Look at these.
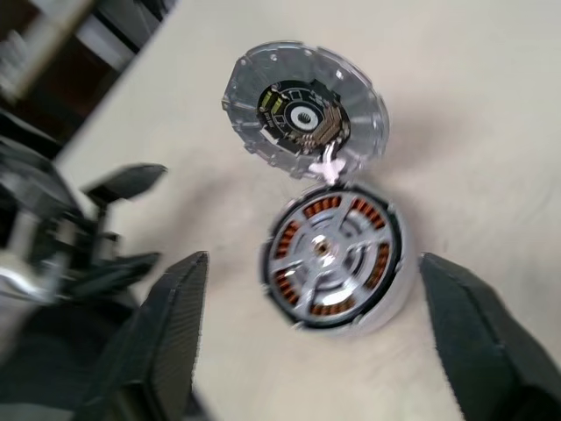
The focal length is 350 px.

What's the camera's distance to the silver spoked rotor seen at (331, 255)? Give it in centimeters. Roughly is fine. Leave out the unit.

19

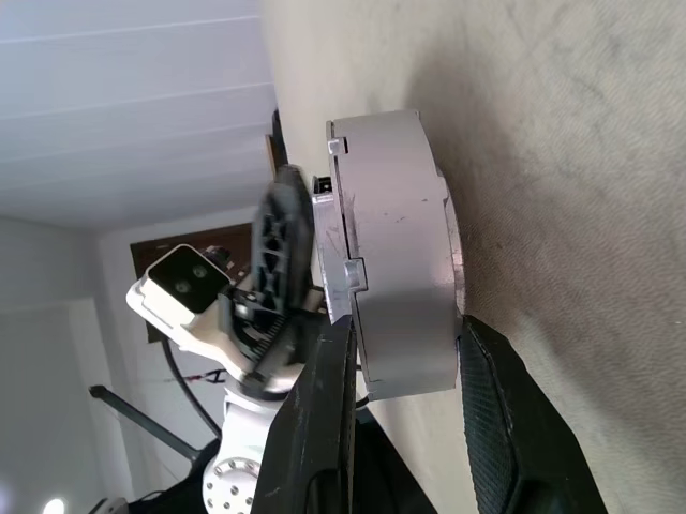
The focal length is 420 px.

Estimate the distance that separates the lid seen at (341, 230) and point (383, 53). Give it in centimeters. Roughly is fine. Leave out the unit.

11

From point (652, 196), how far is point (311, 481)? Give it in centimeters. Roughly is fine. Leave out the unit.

7

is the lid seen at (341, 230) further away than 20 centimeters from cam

no

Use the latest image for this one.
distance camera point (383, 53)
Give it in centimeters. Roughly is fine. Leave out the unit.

17

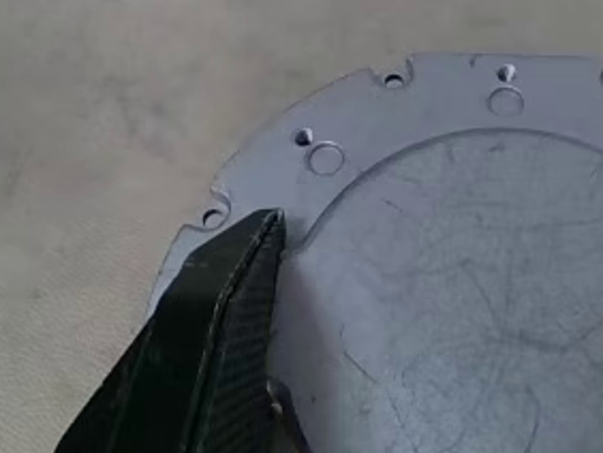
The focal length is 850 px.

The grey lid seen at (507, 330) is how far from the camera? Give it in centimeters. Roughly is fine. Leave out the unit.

10

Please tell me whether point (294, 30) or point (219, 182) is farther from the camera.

point (294, 30)

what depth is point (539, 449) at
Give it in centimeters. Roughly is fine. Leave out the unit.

9

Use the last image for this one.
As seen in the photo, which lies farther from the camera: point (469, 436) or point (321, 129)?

point (321, 129)

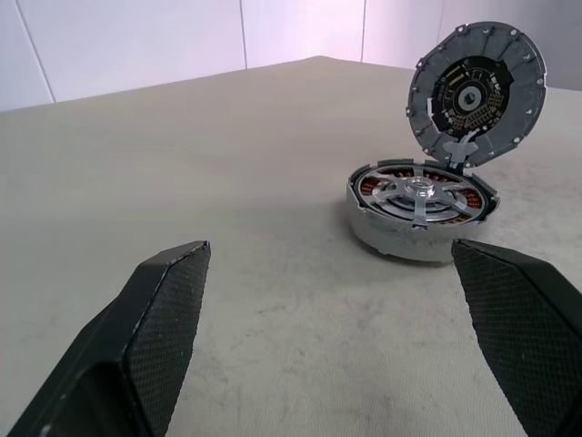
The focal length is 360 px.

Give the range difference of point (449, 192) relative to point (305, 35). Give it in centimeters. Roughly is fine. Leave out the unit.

-62

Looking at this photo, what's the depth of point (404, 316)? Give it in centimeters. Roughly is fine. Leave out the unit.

17

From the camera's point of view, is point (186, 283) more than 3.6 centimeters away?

yes

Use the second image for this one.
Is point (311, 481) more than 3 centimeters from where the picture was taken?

yes

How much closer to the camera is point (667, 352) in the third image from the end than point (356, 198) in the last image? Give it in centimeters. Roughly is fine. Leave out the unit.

14

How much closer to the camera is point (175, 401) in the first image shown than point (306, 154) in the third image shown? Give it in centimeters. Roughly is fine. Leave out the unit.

4

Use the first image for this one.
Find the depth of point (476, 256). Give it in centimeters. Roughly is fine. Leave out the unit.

17

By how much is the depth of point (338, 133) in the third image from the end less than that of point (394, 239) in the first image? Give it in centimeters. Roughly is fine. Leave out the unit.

7

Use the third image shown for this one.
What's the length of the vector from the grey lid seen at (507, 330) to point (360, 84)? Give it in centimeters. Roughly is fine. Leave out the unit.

4

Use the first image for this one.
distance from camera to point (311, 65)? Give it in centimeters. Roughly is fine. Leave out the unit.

16

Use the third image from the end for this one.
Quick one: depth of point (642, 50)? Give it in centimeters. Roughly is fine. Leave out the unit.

7

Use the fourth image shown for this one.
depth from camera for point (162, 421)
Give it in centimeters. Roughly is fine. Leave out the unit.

7

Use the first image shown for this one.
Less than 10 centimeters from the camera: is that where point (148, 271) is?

no

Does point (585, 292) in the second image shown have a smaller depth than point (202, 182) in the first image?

yes

